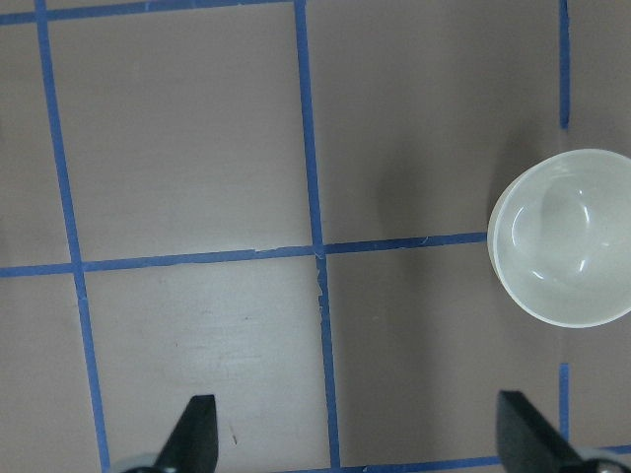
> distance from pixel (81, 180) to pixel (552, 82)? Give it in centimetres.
That's roughly 44.8 centimetres.
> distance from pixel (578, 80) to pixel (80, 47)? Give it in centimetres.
That's roughly 45.3 centimetres.
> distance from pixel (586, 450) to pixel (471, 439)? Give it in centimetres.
That's roughly 12.3 centimetres.
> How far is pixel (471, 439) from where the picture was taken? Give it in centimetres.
The depth is 48.4 centimetres.
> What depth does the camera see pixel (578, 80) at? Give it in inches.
Maybe 16.6 inches.
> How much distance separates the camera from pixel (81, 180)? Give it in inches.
Estimated at 17.2 inches.
